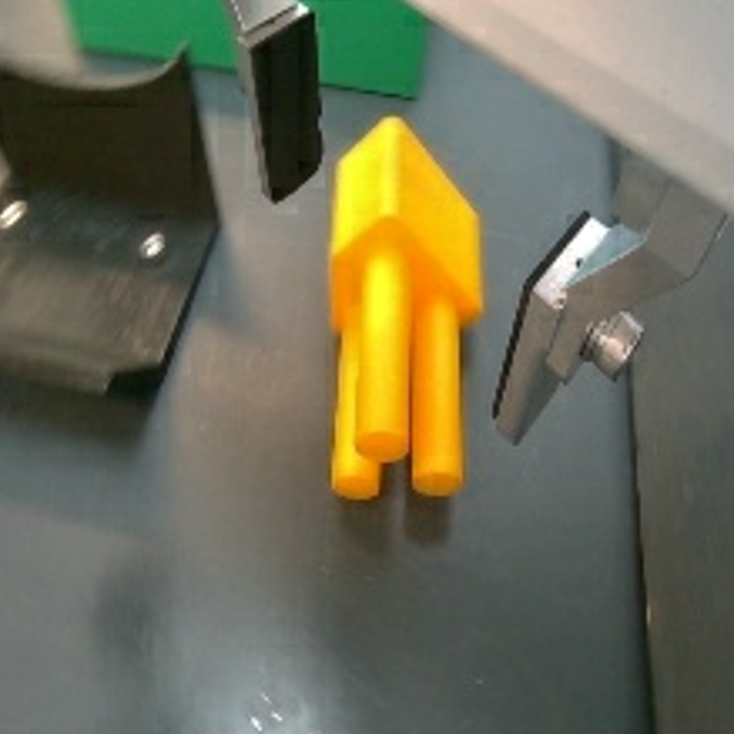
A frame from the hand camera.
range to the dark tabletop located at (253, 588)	19.4 cm
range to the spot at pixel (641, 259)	9.2 cm
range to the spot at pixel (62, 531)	20.2 cm
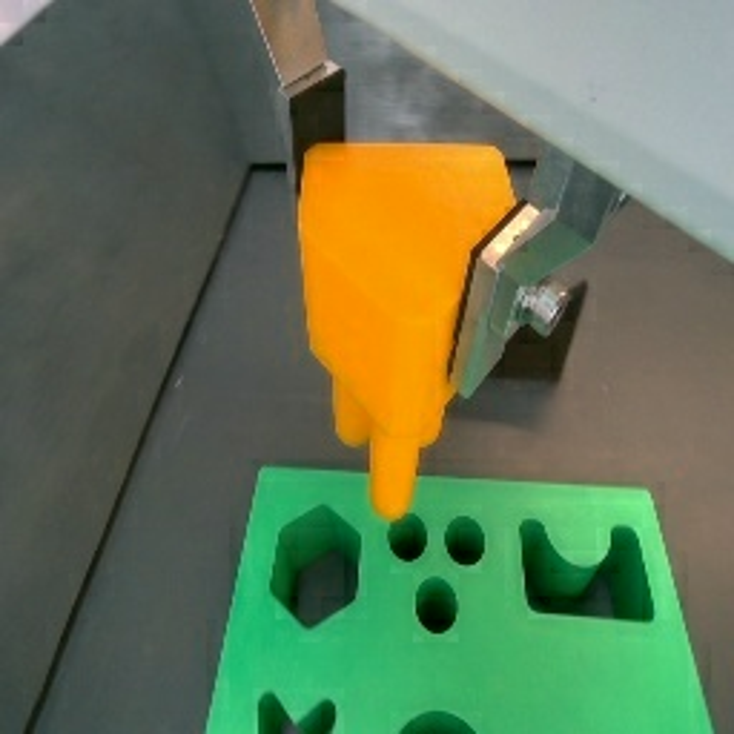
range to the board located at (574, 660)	21.3 cm
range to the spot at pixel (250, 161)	53.5 cm
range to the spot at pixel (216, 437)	35.7 cm
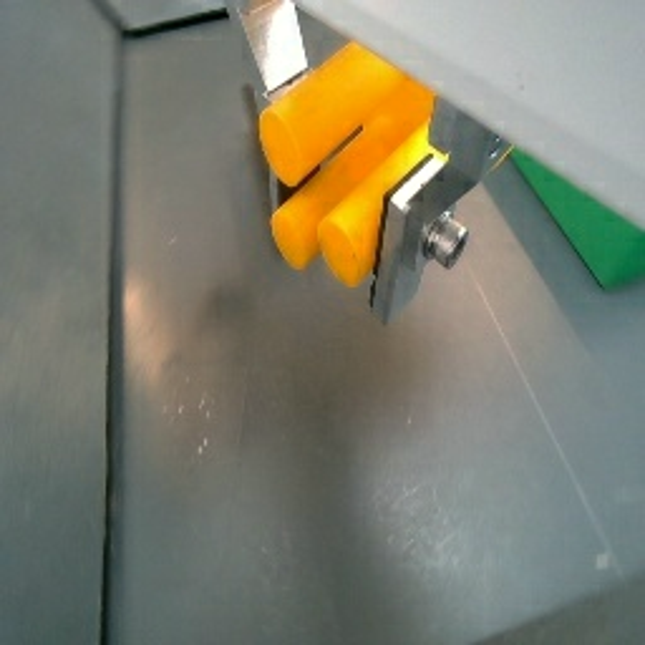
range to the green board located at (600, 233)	26.2 cm
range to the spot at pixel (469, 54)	6.7 cm
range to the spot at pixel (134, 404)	24.4 cm
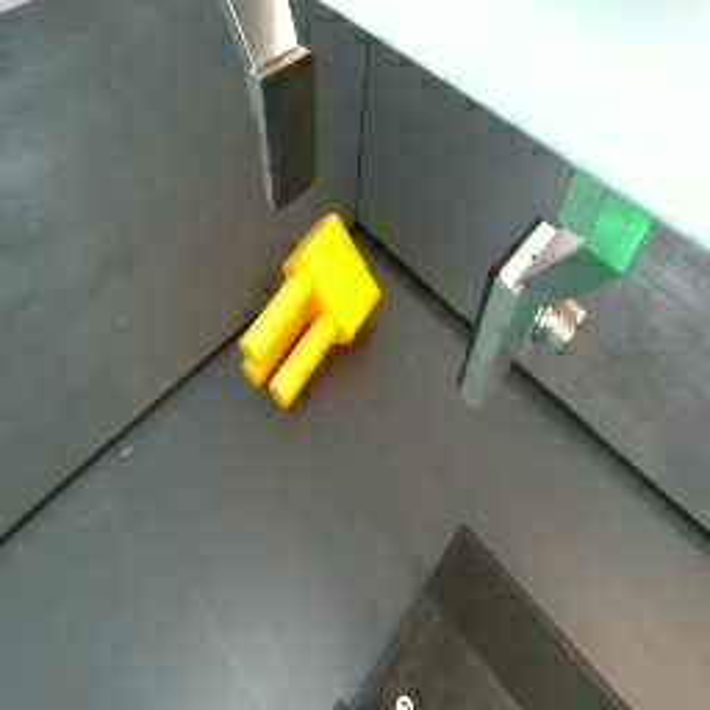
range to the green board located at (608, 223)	8.5 cm
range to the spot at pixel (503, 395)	33.3 cm
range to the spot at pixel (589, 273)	9.2 cm
